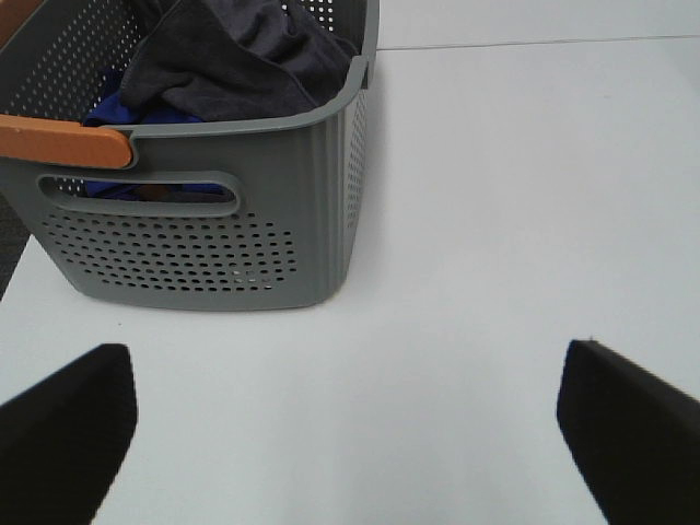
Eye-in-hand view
Question: With the gripper at the image centre, which of its sides is more likely to bump the dark charcoal towel @ 235,56, right or left?
Answer: left

Question: I want to add a text label beside the orange handle @ 66,143 on its side away from the gripper. Should it go to the right or left of the orange handle @ 66,143?
Answer: left

